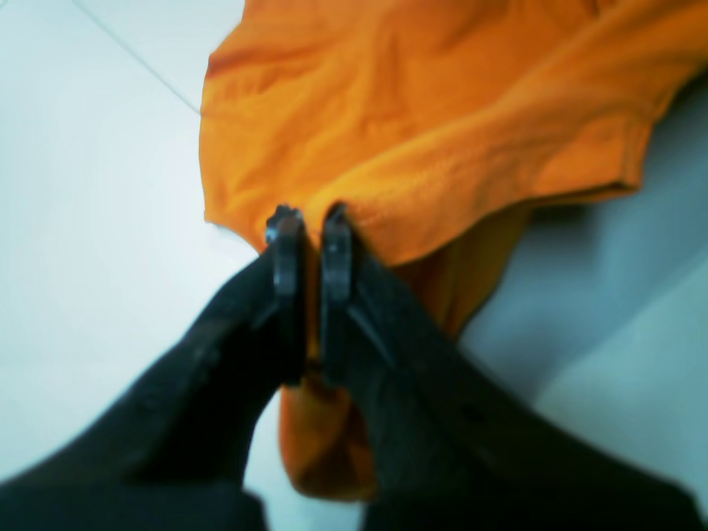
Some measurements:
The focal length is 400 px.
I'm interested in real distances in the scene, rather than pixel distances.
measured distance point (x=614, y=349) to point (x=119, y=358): 31.7 cm.
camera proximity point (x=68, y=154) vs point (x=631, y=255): Point (x=631, y=255).
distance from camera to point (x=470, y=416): 5.9 cm.
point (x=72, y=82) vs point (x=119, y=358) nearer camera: Point (x=119, y=358).
